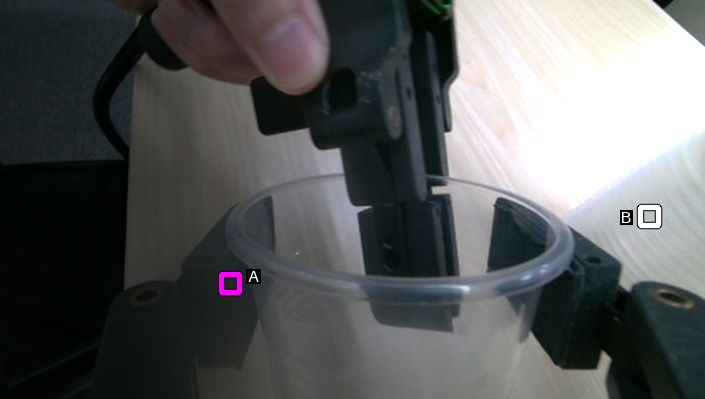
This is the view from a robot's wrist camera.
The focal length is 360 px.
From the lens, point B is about 15.2 centimetres away.
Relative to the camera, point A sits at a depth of 7.4 centimetres.
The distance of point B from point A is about 17.0 centimetres.
